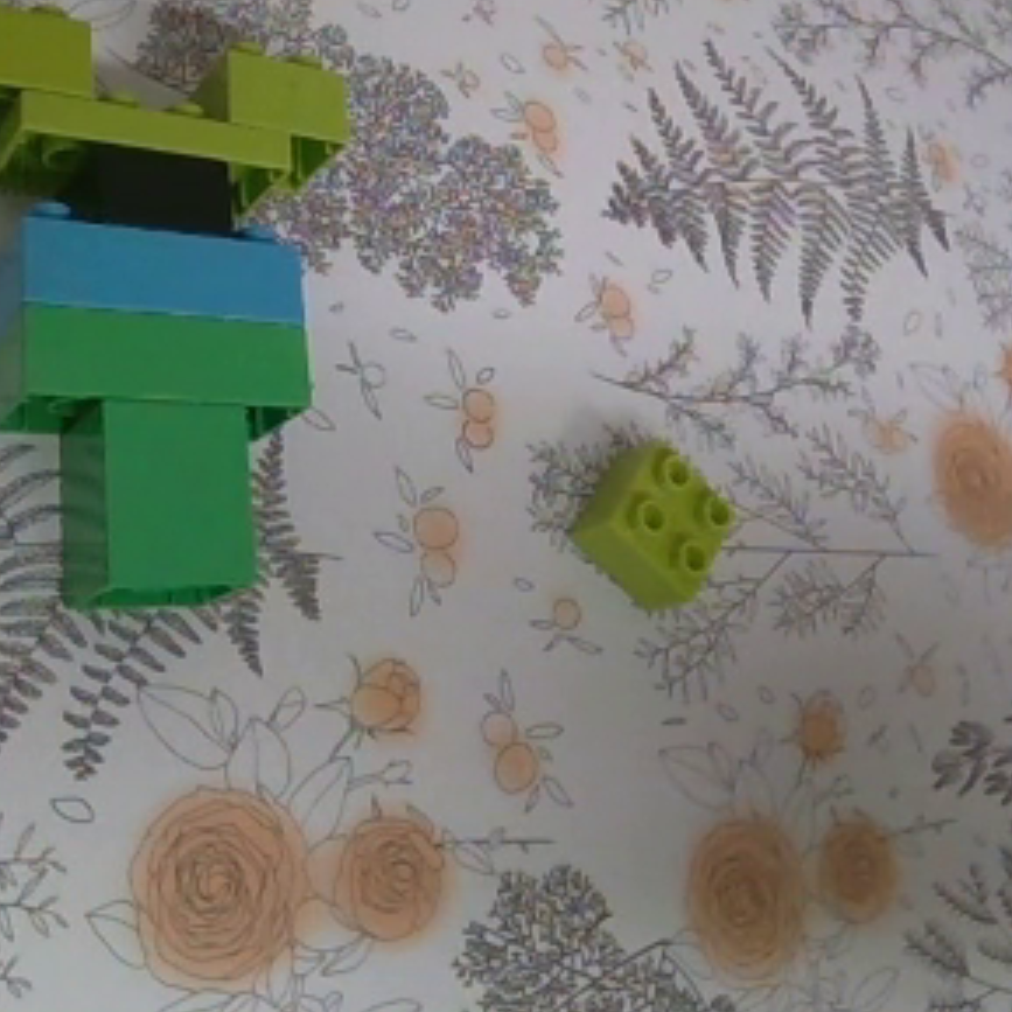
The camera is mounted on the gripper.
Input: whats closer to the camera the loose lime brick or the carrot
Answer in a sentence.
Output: Measured from the camera, the closer of the loose lime brick and the carrot is the carrot.
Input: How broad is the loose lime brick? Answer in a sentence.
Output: The loose lime brick measures 3.7 cm across.
